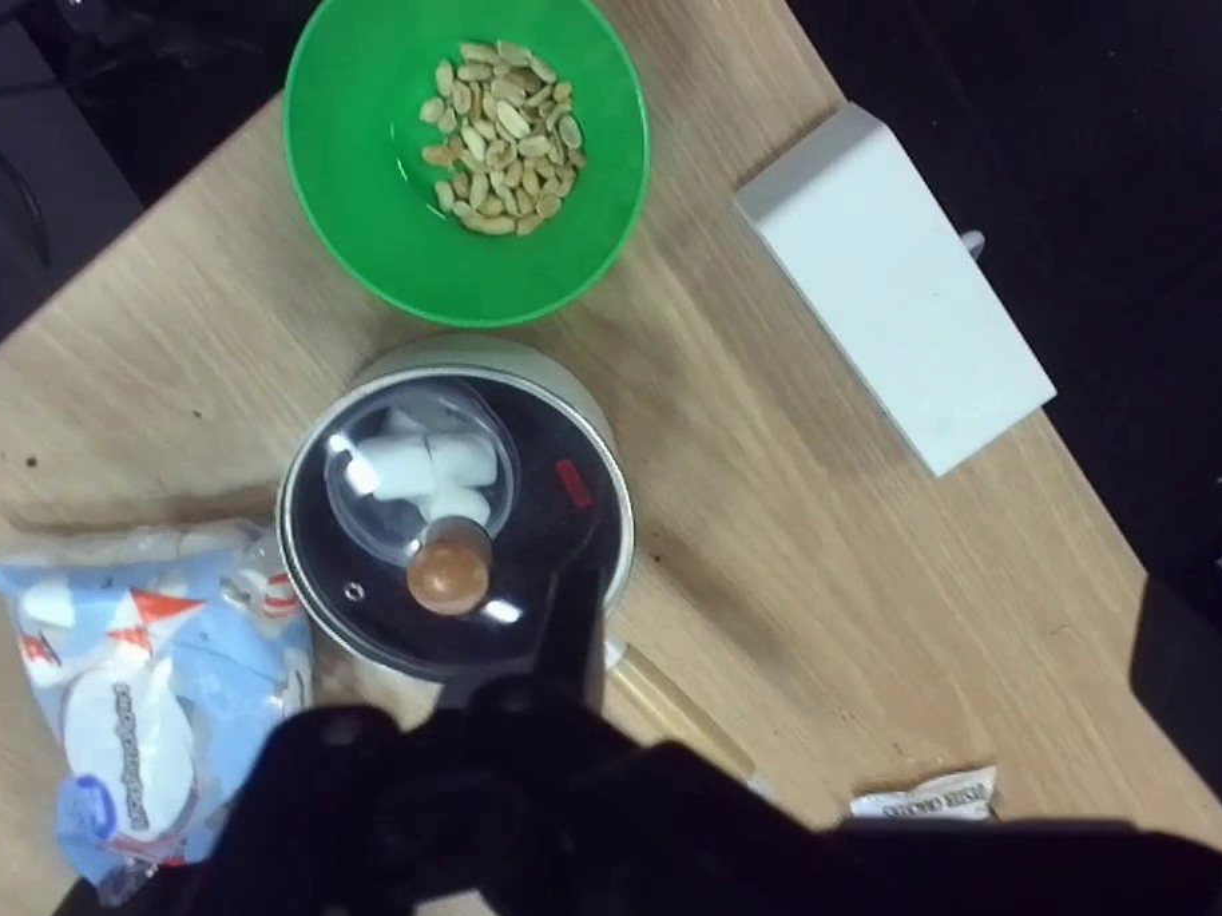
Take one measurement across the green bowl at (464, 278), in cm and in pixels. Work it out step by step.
True span: about 15.4 cm
Edge pixels: (288, 163), (647, 163)
Span in pixels = 647 - 288 = 359 px
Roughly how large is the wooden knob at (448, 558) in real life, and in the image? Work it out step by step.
True span: about 4.1 cm
Edge pixels: (448, 519), (448, 615)
Span in pixels = 615 - 519 = 96 px
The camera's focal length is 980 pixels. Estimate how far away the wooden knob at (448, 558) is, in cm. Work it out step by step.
Distance from the camera = focal length * true span / span in pixels = 980 * 4.1 / 96 = 41.9 cm
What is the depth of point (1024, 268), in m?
1.304
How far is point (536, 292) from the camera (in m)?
0.459
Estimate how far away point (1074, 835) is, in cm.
9.6
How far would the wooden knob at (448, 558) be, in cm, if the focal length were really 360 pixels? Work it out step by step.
Distance from the camera = focal length * true span / span in pixels = 360 * 4.1 / 96 = 15.4 cm
